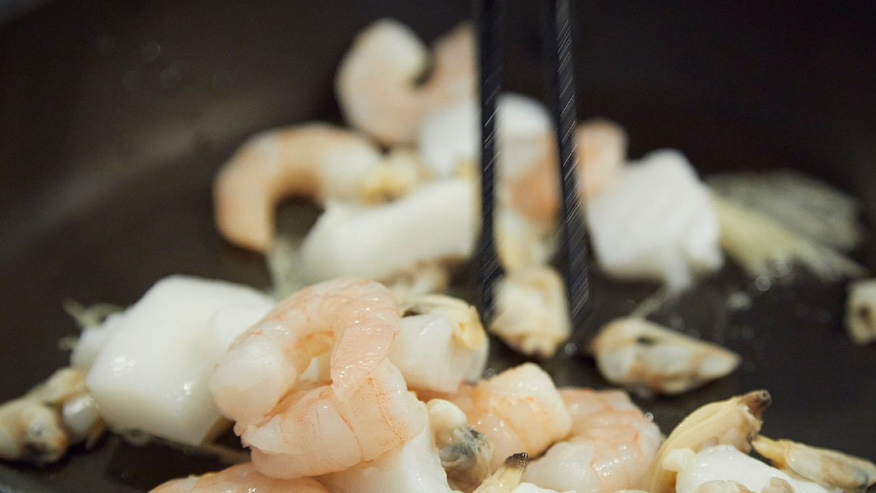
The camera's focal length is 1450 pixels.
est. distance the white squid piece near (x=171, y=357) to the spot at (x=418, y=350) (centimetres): 6.0
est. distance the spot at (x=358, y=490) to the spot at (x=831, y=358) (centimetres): 13.9
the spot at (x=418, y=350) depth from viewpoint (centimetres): 30.2
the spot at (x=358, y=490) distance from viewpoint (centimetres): 28.7
